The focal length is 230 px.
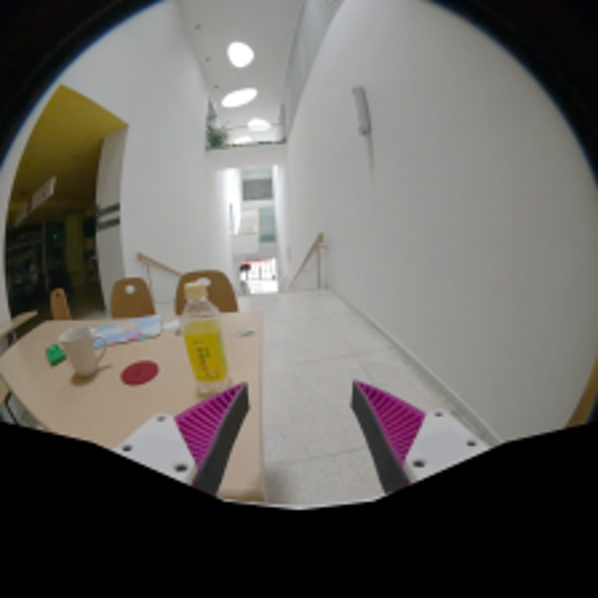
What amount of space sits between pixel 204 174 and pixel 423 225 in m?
6.527

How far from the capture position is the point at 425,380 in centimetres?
151.0

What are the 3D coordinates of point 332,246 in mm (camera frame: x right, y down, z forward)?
(519, -804, 3593)

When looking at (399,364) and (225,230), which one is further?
(225,230)

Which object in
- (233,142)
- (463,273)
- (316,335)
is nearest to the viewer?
(463,273)

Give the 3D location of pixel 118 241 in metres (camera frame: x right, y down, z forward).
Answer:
(-3.015, -0.944, 2.928)

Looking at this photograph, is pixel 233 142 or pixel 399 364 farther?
pixel 233 142

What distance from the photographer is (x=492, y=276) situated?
891 millimetres

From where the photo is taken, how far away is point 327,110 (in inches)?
105.60

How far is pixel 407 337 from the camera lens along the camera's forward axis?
1.832m

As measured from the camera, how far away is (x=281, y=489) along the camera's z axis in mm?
796

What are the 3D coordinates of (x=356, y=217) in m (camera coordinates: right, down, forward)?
(0.664, -0.938, 2.558)

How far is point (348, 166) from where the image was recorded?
2478mm

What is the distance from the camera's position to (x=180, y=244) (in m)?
4.942

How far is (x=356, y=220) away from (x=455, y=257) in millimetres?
1566

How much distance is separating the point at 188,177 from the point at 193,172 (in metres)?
0.390

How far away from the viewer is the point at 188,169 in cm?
482.0

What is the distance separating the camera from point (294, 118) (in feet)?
15.728

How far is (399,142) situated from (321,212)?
2.432 metres

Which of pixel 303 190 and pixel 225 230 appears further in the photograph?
pixel 225 230

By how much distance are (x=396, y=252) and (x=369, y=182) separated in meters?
0.805

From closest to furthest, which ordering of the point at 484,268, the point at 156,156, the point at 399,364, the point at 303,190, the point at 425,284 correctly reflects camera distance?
the point at 484,268 → the point at 425,284 → the point at 399,364 → the point at 156,156 → the point at 303,190

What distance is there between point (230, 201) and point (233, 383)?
6890mm
